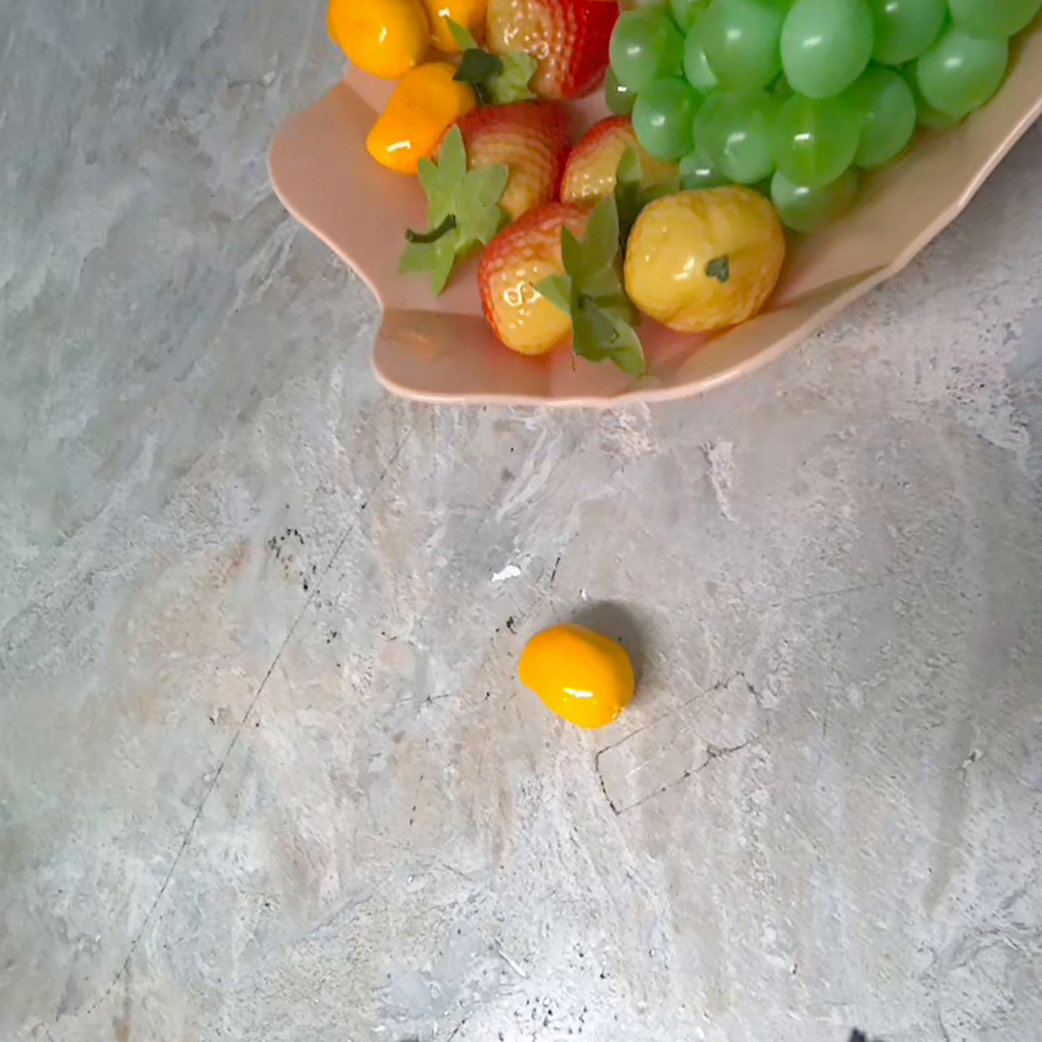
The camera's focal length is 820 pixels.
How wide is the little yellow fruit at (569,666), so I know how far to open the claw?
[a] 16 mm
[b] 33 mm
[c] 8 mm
b
